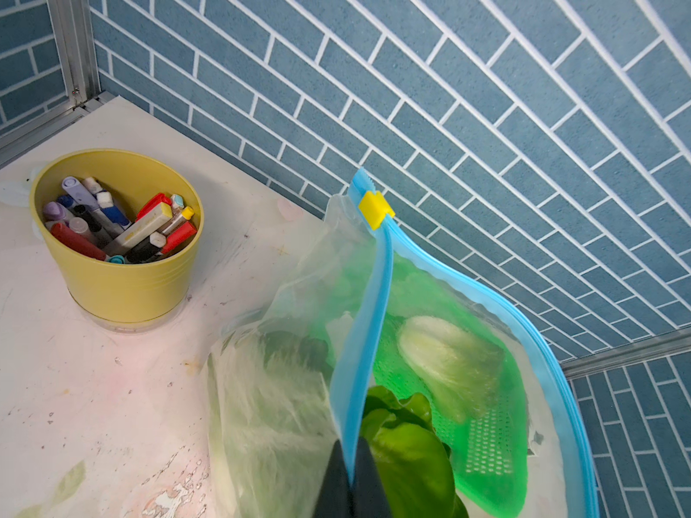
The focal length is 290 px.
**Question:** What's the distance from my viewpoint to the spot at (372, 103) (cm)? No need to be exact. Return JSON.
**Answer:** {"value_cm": 43}

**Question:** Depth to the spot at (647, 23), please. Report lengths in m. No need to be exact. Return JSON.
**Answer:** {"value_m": 0.32}

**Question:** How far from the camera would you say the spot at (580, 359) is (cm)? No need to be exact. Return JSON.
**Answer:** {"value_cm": 74}

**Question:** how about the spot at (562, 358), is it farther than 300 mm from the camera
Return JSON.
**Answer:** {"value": true}

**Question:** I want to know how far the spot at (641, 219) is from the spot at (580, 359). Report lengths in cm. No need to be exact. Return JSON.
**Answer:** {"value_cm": 44}

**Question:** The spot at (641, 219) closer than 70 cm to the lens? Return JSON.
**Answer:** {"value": true}

